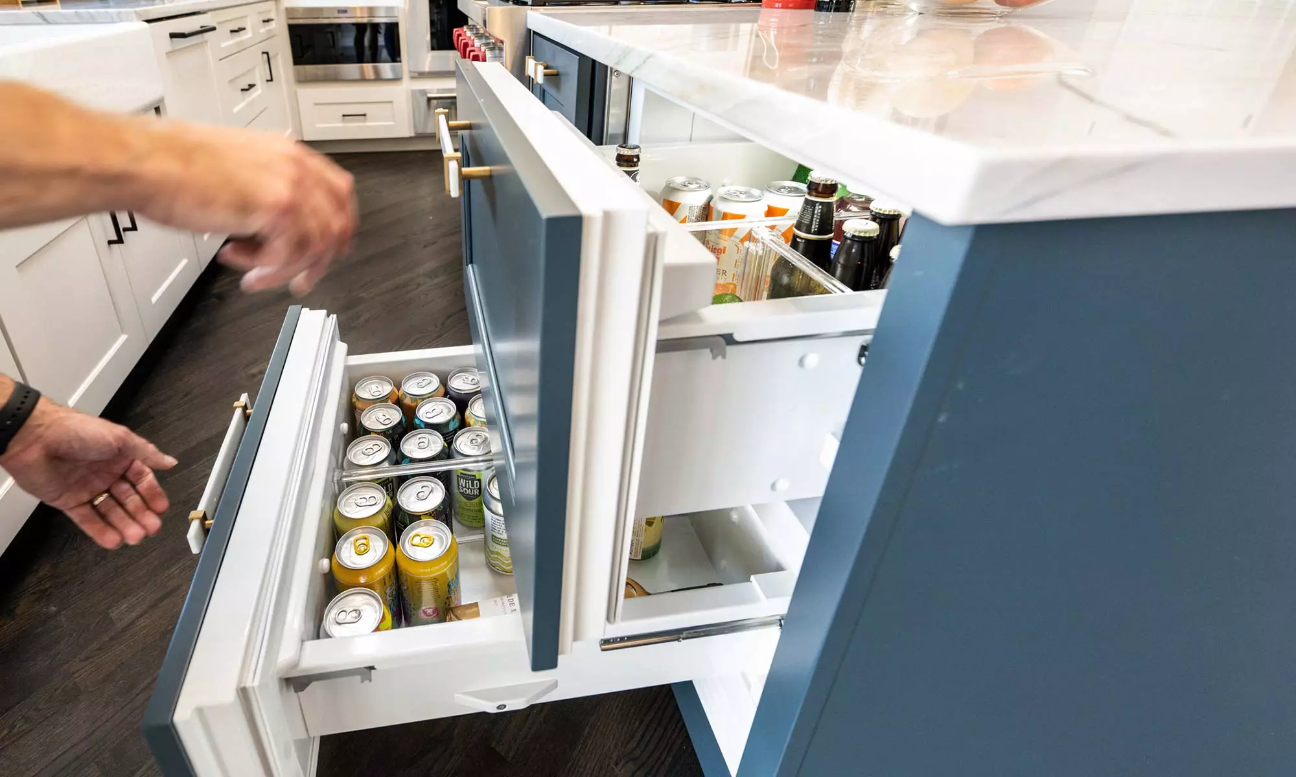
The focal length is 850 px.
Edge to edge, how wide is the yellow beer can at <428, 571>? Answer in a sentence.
To grasp the yellow beer can at <428, 571>, the gripper must open about 2.4in.
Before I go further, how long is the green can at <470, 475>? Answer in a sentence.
In real life, the green can at <470, 475> is about 4.7in long.
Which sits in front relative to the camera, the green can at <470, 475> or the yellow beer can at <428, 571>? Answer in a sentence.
Of the yellow beer can at <428, 571> and the green can at <470, 475>, the one nearer the lens is the yellow beer can.
